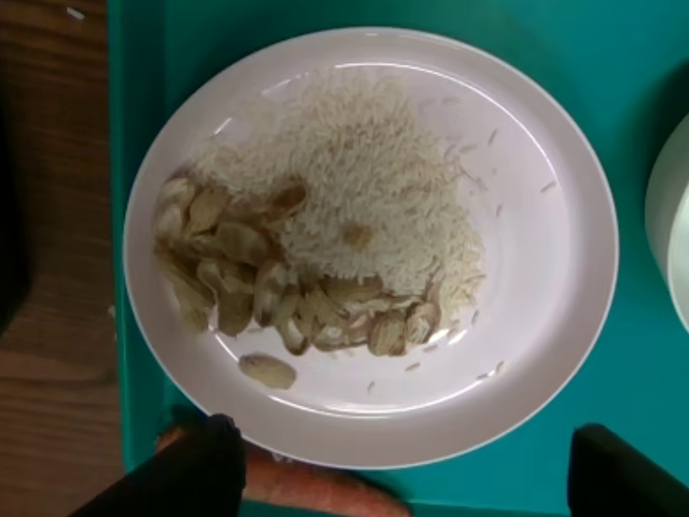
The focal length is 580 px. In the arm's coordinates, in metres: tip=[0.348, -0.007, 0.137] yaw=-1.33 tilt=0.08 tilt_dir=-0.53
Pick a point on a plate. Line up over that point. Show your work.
Plate: at (373, 412)
Where the gripper would land: (387, 203)
Offset right in the image ≈ -0.007 m
Offset up in the image ≈ -0.107 m
Image right, in the arm's axes = (cos(yaw), sin(yaw)) = (cos(-1.33), sin(-1.33)) = (0.238, -0.971)
Image up, in the arm's axes = (-sin(yaw), cos(yaw)) = (0.971, 0.238)
Move = offset right × image right + offset up × image up = -0.007 × (0.238, -0.971) + (-0.107) × (0.971, 0.238) = (-0.106, -0.019) m
Goal = tip + move = (0.348, -0.007) + (-0.106, -0.019) = (0.242, -0.026) m
Distance to move = √((-0.106)² + (-0.019)²) = 0.108 m
Already lined up (within 0.02 m)? 0.108 ≥ 0.02, so no
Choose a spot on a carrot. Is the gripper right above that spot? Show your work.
Carrot: at (287, 482)
Where the gripper would land: (387, 203)
Offset right in the image ≈ -0.046 m
Offset up in the image ≈ -0.134 m
Image right, in the arm's axes = (cos(yaw), sin(yaw)) = (cos(-1.33), sin(-1.33)) = (0.238, -0.971)
Image up, in the arm's axes = (-sin(yaw), cos(yaw)) = (0.971, 0.238)
Move = offset right × image right + offset up × image up = -0.046 × (0.238, -0.971) + (-0.134) × (0.971, 0.238) = (-0.141, 0.013) m
Goal = tip + move = (0.348, -0.007) + (-0.141, 0.013) = (0.207, 0.006) m
Distance to move = √((-0.141)² + 0.013²) = 0.142 m
Lined up (within 0.02 m)? 0.142 ≥ 0.02, so no
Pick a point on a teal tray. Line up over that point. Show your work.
Teal tray: at (636, 11)
Where the gripper would land: (387, 203)
Offset right in the image ≈ 0.089 m
Offset up in the image ≈ 0.067 m
Image right, in the arm's axes = (cos(yaw), sin(yaw)) = (cos(-1.33), sin(-1.33)) = (0.238, -0.971)
Image up, in the arm's axes = (-sin(yaw), cos(yaw)) = (0.971, 0.238)
Move = offset right × image right + offset up × image up = 0.089 × (0.238, -0.971) + 0.067 × (0.971, 0.238) = (0.086, -0.070) m
Goal = tip + move = (0.348, -0.007) + (0.086, -0.070) = (0.434, -0.077) m
Distance to move = √(0.086² + (-0.070)²) = 0.111 m
Already lined up (within 0.02 m)? 0.111 ≥ 0.02, so no
